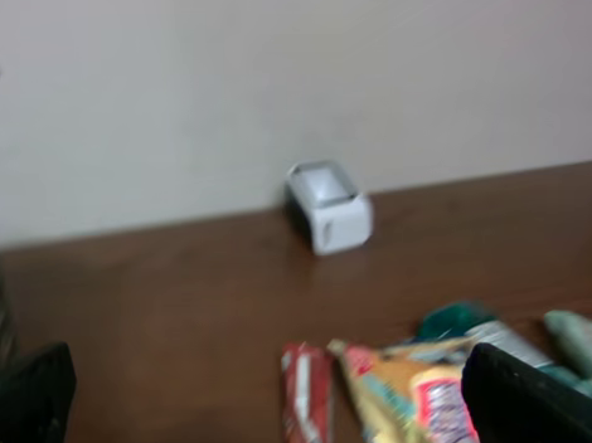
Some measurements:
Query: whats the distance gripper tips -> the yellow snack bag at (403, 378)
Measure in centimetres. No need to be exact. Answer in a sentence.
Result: The distance separating the yellow snack bag at (403, 378) from the fingertips is 25 centimetres.
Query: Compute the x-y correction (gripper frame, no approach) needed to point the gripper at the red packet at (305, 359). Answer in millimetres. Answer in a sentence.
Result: The in-plane displacement from the gripper axis to the red packet at (305, 359) amounts to 38 millimetres right and 210 millimetres down.
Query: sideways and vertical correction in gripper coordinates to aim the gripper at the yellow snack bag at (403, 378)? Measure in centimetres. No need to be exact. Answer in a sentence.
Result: In the end effector's frame, pointing the fingers straight at the yellow snack bag at (403, 378) calls for a shift of 11 centimetres right and 17 centimetres down.
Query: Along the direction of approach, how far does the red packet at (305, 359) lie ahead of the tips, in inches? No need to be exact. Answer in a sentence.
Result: Measured along the approach axis, the fingertips are short of the red packet at (305, 359) by 8 inches.
